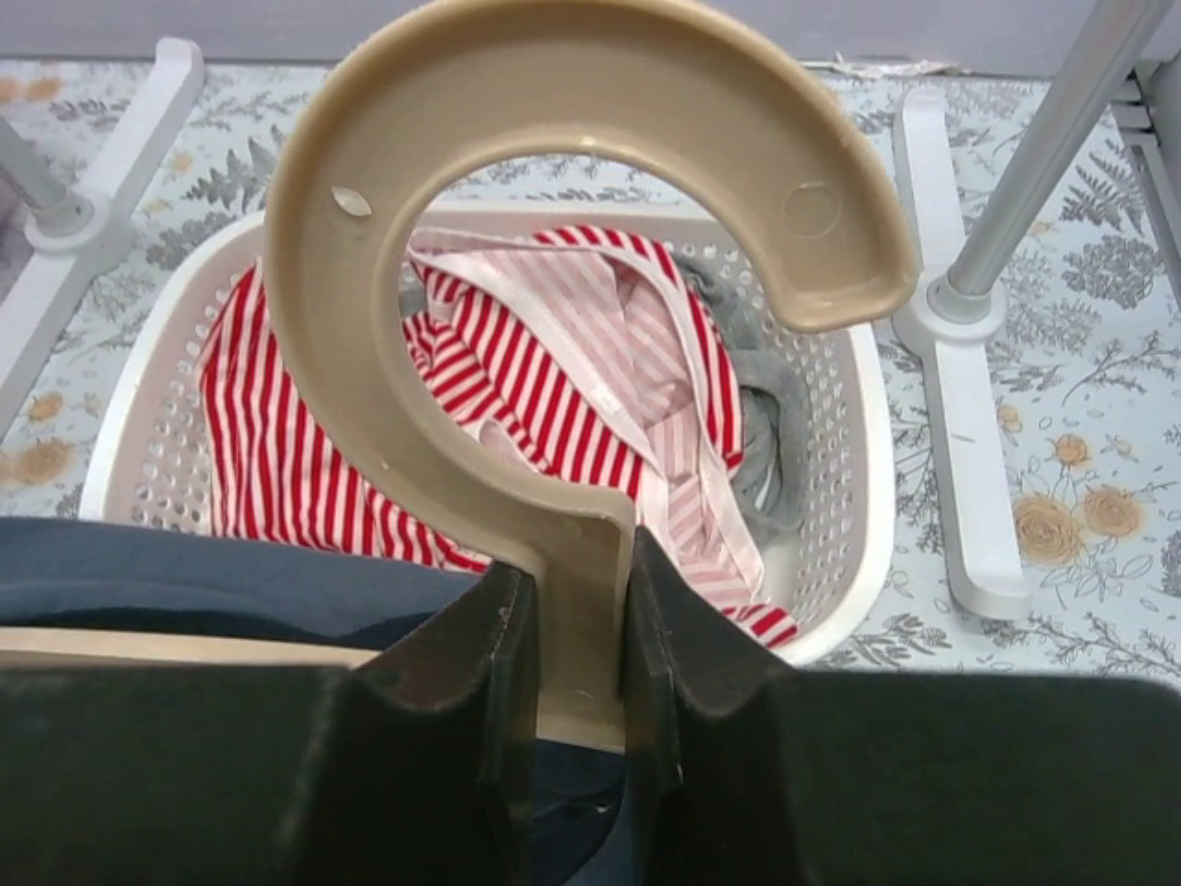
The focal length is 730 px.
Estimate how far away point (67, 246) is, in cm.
46.4
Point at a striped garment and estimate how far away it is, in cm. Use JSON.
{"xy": [567, 346], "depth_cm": 35.2}
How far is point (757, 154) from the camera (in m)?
0.077
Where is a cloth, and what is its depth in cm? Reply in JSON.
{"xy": [768, 480], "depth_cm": 39.1}
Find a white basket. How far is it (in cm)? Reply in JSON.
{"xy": [150, 466], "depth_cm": 34.8}
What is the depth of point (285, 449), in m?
0.365
